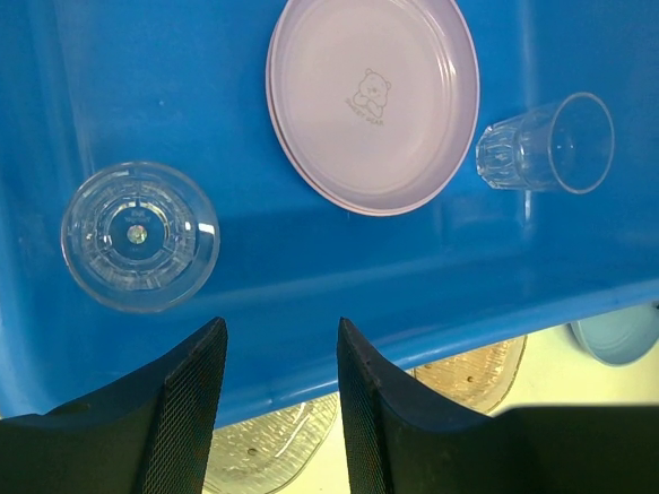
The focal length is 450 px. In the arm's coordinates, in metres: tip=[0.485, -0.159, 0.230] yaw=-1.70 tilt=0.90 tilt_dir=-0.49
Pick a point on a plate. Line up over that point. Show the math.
Plate: pixel (373, 78)
Spot straight below the gripper: (203, 292)
Offset right in the picture ≈ 0.155 m
Offset up in the picture ≈ 0.168 m
Picture right, in the arm's axes = (cos(yaw), sin(yaw)) = (cos(-1.70), sin(-1.70)) = (-0.129, -0.992)
Picture up, in the arm's axes = (-sin(yaw), cos(yaw)) = (0.992, -0.129)
Move = offset right * picture right + offset up * picture up = 0.155 * (-0.129, -0.992) + 0.168 * (0.992, -0.129) = (0.147, -0.175) m
Target = tip + move = (0.485, -0.159) + (0.147, -0.175) = (0.632, -0.334) m
Length of the move = sqrt(0.147^2 + (-0.175)^2) = 0.229 m
Lined up to begin with (within 0.02 m)? 0.229 >= 0.02, so no
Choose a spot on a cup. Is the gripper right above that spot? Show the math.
Cup: pixel (549, 157)
Spot straight below the gripper: (203, 292)
Offset right in the picture ≈ 0.288 m
Offset up in the picture ≈ 0.104 m
Picture right, in the arm's axes = (cos(yaw), sin(yaw)) = (cos(-1.70), sin(-1.70)) = (-0.129, -0.992)
Picture up, in the arm's axes = (-sin(yaw), cos(yaw)) = (0.992, -0.129)
Move = offset right * picture right + offset up * picture up = 0.288 * (-0.129, -0.992) + 0.104 * (0.992, -0.129) = (0.066, -0.299) m
Target = tip + move = (0.485, -0.159) + (0.066, -0.299) = (0.551, -0.458) m
Length of the move = sqrt(0.066^2 + (-0.299)^2) = 0.306 m
Lined up (within 0.02 m)? 0.306 >= 0.02, so no
